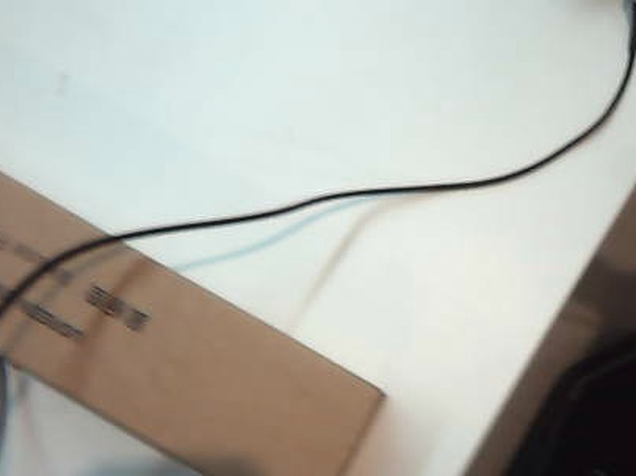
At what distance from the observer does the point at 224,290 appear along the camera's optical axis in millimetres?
384

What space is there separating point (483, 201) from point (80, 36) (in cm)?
24.3

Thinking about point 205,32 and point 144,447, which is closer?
point 144,447

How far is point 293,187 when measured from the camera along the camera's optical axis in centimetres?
39.5

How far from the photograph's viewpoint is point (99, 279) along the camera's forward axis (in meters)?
0.32

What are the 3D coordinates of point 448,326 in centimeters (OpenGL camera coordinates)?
(6.9, -4.7, -37.2)

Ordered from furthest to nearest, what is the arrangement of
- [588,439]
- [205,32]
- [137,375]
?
[588,439], [205,32], [137,375]

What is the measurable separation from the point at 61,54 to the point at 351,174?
6.87 inches

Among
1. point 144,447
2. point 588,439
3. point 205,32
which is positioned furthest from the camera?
point 588,439

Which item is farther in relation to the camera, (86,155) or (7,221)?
(86,155)

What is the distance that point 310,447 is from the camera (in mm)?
300

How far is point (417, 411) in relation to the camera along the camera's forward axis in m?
0.36

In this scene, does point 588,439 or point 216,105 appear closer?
point 216,105

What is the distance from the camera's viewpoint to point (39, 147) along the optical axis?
40.8cm

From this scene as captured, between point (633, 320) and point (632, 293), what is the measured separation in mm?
42

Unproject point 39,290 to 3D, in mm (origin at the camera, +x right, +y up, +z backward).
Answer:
(-118, -23, -323)

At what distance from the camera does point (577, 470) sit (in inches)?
35.70

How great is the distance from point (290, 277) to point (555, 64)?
0.20m

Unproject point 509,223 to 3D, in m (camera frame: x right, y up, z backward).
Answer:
(0.105, 0.008, -0.382)

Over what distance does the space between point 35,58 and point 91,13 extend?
40mm

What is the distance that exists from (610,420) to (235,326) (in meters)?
0.77

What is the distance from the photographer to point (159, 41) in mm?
418

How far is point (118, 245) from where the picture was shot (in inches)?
12.82
